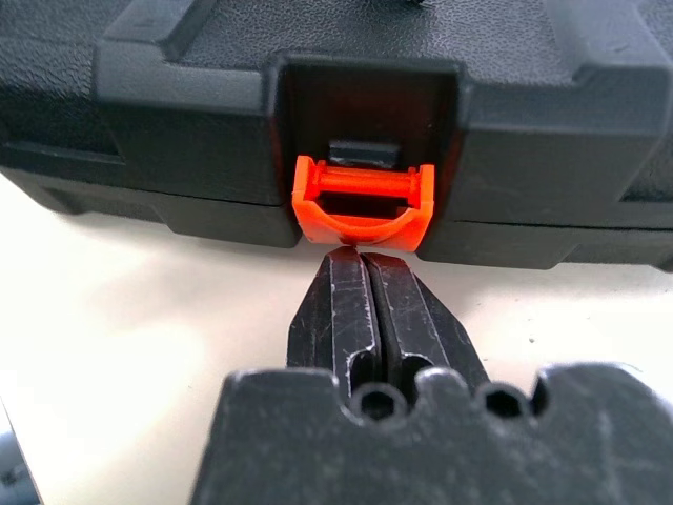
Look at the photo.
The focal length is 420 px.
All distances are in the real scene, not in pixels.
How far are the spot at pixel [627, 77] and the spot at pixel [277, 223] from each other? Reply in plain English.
Around 7.7cm.
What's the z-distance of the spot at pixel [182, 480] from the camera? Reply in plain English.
Its depth is about 10.5cm.
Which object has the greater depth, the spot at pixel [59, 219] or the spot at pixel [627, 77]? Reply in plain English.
It would be the spot at pixel [59, 219].
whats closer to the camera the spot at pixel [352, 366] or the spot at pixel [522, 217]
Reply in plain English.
That would be the spot at pixel [352, 366].
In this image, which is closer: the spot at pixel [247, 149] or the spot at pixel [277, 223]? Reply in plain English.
The nearer one is the spot at pixel [247, 149].
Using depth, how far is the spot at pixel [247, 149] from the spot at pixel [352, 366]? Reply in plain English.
Roughly 4.9cm.
